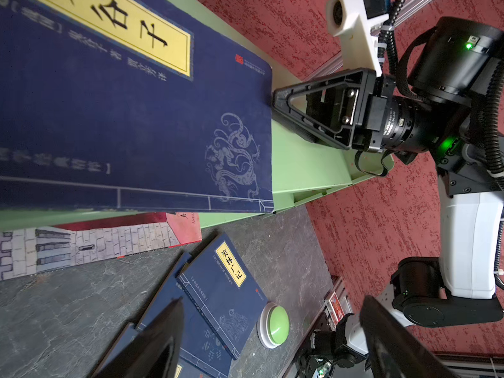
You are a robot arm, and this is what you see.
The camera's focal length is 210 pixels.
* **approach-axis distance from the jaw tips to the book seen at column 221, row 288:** 228 millimetres
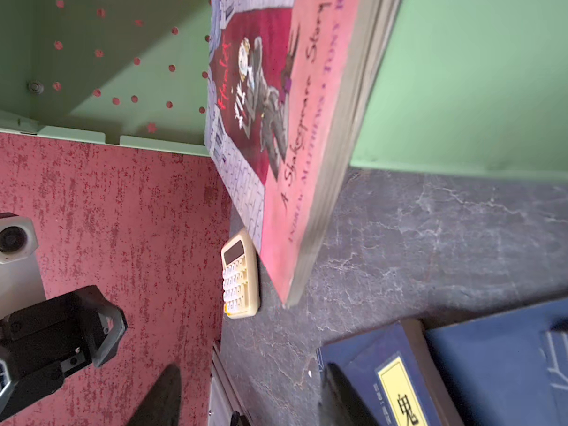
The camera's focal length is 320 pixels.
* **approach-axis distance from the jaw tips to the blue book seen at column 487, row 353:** 53 millimetres
